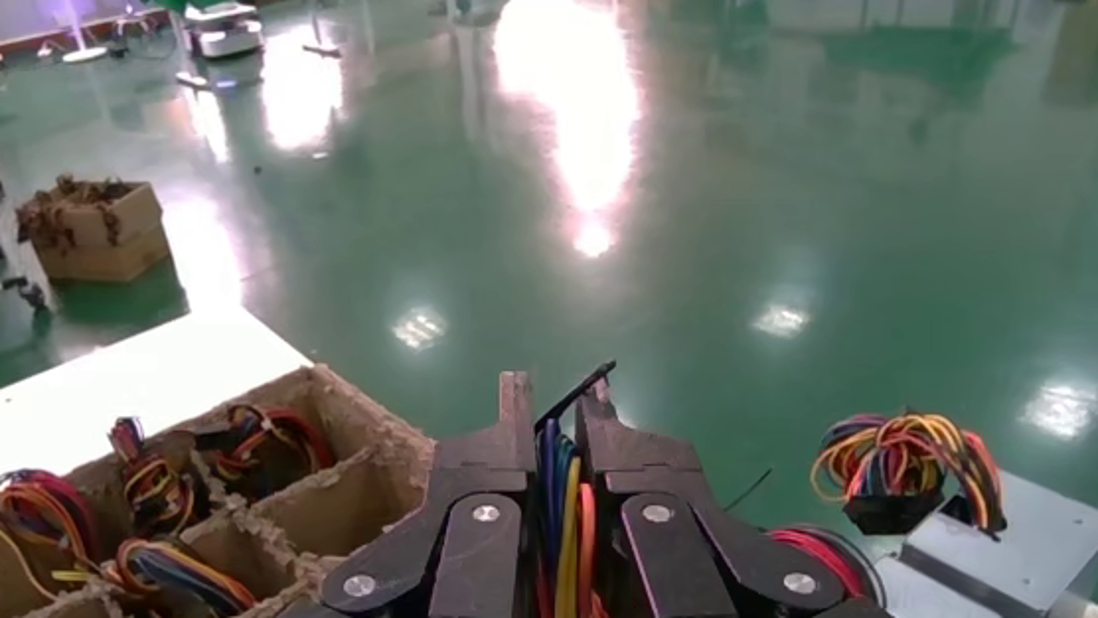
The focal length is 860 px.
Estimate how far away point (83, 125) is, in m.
4.862
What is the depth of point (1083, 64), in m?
4.387
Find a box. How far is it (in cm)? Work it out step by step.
Location: (91, 224)
Edges: (91, 279), (95, 184)
Apparent size = √((95 − 91)² + (279 − 184)²) = 95 px
True size ≈ 35.7 cm
Depth = focal length × true size / apparent size = 860 × 35.7 / 95 = 323.2 cm
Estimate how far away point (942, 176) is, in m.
3.396
